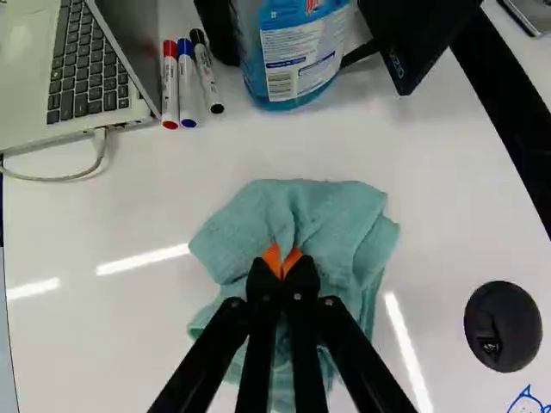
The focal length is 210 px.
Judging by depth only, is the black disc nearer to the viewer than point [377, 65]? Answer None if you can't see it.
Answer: yes
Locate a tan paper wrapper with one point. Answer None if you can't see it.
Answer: None
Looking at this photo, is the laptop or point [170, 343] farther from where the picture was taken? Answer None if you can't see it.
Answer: the laptop
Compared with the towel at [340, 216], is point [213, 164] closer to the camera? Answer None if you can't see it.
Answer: no
